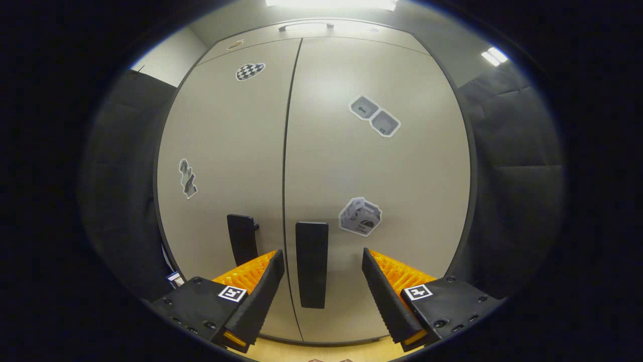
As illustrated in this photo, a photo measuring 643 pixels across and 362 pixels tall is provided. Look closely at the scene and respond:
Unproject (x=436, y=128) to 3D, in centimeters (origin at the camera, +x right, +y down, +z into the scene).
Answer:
(14.1, -8.0, 15.3)

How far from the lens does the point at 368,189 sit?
162 mm

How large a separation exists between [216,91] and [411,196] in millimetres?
317

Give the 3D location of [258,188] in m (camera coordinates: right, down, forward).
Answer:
(-0.071, 0.005, 0.168)

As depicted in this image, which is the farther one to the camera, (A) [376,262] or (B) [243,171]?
(B) [243,171]

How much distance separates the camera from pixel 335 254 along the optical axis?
0.167 m

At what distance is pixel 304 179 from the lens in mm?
164

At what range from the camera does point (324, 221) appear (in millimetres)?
166

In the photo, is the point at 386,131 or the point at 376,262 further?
the point at 386,131

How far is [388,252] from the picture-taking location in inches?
6.46

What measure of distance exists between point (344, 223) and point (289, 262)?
0.087m

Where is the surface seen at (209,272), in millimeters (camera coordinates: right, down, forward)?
(-197, 170, 186)

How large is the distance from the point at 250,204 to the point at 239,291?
122 mm

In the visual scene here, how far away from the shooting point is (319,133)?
161 mm

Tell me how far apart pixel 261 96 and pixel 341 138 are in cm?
12.0

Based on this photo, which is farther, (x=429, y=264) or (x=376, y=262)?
(x=429, y=264)

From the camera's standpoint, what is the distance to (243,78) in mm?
163

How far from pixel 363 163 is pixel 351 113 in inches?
2.54

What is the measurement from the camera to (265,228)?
171 mm

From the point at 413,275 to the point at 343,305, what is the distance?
0.525 ft

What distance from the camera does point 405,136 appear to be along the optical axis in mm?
156
